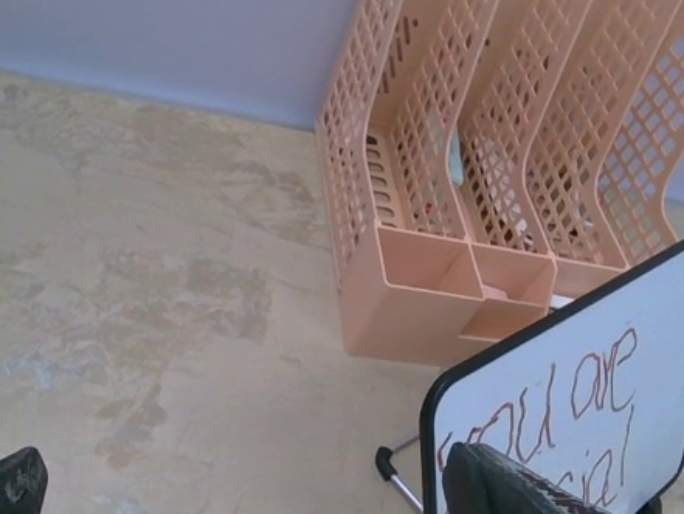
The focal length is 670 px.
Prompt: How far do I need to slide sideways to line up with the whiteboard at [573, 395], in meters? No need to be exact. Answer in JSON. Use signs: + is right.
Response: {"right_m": 0.17}

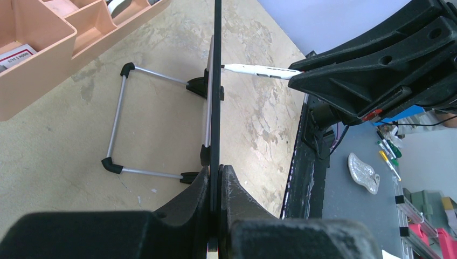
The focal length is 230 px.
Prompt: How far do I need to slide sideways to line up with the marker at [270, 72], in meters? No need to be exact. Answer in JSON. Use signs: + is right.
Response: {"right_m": 0.05}

